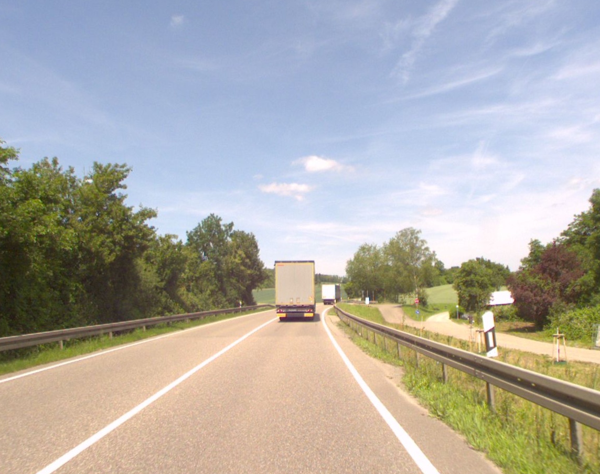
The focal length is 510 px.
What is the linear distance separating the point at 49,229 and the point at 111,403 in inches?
441

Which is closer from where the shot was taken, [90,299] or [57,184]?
[57,184]

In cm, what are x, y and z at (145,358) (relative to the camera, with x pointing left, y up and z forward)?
(421, -325, 1330)

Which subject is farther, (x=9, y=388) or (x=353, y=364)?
(x=353, y=364)

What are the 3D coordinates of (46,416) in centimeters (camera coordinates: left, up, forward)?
(344, -240, 653)

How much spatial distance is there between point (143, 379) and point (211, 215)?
5023cm

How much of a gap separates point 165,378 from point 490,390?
606 cm

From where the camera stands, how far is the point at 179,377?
9750 millimetres

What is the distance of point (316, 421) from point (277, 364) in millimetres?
5694

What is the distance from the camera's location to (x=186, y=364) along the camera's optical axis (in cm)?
1185

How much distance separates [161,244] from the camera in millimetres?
41322

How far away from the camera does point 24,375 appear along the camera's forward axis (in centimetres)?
1049

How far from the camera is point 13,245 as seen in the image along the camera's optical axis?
18.0m

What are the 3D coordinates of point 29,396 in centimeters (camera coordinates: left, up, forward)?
(445, -257, 793)

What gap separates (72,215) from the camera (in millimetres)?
22623

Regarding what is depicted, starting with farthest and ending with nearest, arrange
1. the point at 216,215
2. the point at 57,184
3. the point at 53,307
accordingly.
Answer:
the point at 216,215, the point at 53,307, the point at 57,184

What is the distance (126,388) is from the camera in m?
8.60

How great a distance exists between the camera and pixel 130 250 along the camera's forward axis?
24.1m

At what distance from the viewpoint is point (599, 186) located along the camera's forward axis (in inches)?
2034

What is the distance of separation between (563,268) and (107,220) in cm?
4605

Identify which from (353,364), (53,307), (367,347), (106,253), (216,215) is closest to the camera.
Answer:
(353,364)

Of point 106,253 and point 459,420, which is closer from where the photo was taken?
point 459,420

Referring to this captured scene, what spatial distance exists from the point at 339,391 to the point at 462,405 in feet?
7.76
